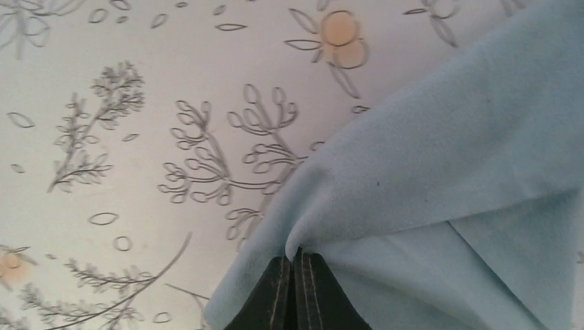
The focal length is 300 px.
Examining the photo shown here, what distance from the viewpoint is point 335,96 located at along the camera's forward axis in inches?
3.50

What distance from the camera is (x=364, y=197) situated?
9.0 centimetres

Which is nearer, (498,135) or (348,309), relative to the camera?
(348,309)

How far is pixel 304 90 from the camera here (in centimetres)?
9.0

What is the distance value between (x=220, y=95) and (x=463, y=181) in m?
0.079

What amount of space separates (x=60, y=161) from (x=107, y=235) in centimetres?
3.1

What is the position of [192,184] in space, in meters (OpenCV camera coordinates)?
(-0.034, 0.006, 0.098)

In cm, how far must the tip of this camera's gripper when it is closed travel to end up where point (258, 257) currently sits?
1.4

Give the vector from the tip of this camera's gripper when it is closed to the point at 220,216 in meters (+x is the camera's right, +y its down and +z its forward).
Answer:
(-0.026, -0.018, 0.003)

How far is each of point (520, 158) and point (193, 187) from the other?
10.1 cm

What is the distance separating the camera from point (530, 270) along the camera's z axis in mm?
89

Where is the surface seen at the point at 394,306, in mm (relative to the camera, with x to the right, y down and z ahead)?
(33, 46, 96)

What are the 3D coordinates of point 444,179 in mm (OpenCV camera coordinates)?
(45, 4, 88)

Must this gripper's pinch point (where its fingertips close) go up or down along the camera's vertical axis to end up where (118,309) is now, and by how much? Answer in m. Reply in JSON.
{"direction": "down", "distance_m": 0.019}

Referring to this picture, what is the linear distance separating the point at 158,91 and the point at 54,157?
0.154 feet

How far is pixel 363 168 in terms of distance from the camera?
8.9 cm

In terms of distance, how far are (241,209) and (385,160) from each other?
1.89 inches

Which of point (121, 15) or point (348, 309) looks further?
point (121, 15)

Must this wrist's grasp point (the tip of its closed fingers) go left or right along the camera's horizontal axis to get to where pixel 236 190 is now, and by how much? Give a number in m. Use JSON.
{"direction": "left", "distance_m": 0.020}

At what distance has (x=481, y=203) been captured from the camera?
0.290 ft

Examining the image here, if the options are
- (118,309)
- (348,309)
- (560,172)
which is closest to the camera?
(348,309)

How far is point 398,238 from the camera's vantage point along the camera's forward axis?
0.305 feet

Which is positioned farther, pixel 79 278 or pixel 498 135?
pixel 79 278

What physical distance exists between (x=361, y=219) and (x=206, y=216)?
0.051m

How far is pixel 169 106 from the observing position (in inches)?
3.79

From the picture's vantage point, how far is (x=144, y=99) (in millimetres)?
97

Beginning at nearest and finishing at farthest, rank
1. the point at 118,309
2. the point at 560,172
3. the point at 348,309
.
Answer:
1. the point at 348,309
2. the point at 560,172
3. the point at 118,309
